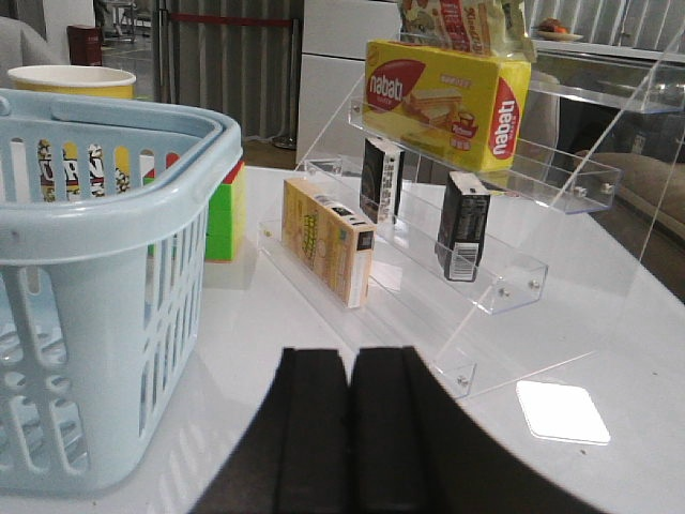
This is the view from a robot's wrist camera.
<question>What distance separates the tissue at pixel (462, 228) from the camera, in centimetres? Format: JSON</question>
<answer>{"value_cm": 39.5}</answer>
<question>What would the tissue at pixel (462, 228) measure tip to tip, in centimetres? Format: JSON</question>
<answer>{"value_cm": 8.4}</answer>
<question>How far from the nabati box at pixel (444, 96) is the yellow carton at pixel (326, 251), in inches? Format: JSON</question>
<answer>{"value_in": 7.1}</answer>
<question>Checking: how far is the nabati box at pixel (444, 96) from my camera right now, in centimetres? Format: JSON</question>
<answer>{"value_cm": 47.2}</answer>
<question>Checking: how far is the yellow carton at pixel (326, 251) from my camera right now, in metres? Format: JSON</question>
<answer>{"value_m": 0.515}</answer>
